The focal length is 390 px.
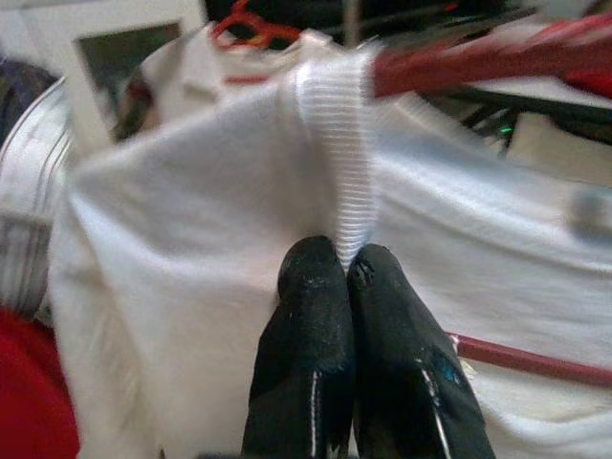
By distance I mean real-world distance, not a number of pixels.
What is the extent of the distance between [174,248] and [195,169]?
1.09 inches

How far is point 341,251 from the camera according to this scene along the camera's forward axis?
3.28 inches

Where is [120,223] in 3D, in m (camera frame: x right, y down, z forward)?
(-0.055, -0.002, 0.114)

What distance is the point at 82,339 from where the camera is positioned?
0.146m

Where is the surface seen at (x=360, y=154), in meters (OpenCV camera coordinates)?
(0.010, -0.015, 0.079)

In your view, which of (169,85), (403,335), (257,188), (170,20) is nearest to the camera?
(403,335)

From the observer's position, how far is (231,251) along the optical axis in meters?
0.108

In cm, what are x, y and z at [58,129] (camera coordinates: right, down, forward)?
(-21.8, -8.8, 33.7)

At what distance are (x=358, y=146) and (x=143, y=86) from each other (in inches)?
22.87

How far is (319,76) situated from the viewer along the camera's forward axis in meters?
0.074

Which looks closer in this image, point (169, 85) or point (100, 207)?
point (100, 207)

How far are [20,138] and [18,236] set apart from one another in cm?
7.9

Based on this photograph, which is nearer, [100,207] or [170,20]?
[100,207]

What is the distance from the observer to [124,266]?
0.120m

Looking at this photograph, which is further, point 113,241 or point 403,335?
point 113,241

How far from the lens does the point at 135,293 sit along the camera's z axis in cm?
12.3

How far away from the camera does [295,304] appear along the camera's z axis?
6.6 centimetres

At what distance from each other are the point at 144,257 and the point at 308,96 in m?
0.073

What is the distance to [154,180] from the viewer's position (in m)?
0.101

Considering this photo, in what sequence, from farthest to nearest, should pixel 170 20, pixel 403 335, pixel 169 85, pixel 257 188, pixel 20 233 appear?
pixel 170 20 → pixel 169 85 → pixel 20 233 → pixel 257 188 → pixel 403 335

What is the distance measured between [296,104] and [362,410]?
5.7 centimetres

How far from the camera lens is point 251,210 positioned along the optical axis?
0.100 m
